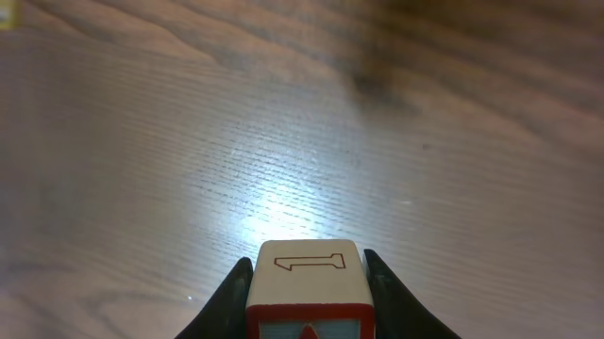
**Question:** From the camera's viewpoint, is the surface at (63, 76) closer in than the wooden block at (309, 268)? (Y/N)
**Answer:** N

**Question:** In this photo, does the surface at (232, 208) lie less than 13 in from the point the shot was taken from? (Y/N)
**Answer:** Y

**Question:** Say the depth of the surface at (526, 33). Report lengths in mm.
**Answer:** 147 mm

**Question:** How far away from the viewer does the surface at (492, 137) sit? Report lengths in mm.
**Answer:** 165 mm

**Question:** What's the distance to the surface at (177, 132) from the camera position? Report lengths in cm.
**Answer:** 19.3 cm

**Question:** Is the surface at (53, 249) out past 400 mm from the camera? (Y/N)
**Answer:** N

